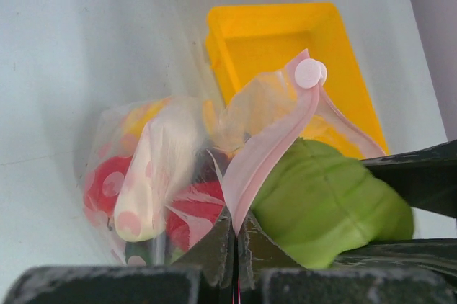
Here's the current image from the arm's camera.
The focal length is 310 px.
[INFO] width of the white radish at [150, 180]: 4.9cm.
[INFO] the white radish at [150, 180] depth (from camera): 25.0cm.
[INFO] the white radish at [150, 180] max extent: 12.8cm.
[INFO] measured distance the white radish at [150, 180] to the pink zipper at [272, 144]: 14.4cm.
